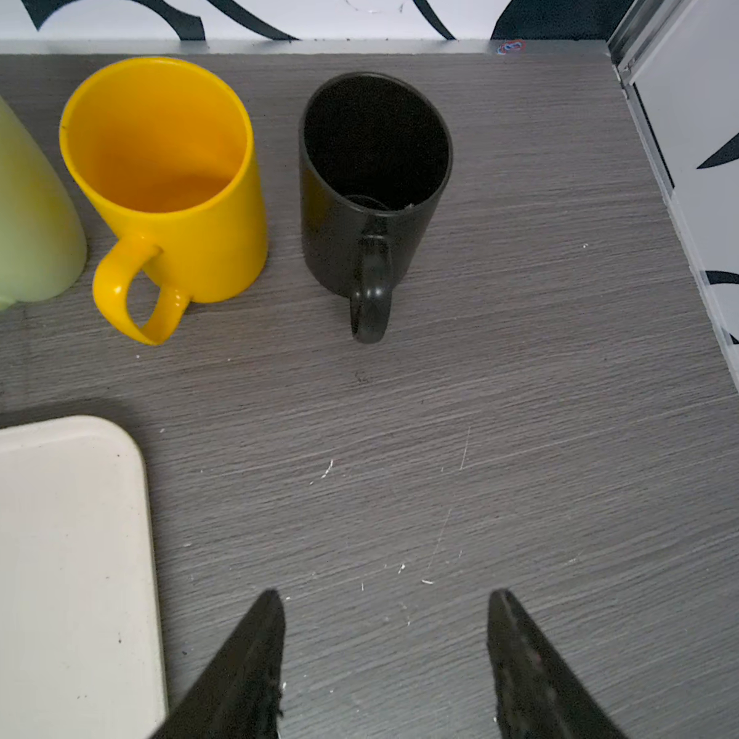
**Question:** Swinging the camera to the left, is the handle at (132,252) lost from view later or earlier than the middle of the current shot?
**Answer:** later

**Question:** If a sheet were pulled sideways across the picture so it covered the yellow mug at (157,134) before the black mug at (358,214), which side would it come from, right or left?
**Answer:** left

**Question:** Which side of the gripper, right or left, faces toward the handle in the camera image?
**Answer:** left

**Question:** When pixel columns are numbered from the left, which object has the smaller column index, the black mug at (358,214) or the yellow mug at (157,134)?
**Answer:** the yellow mug

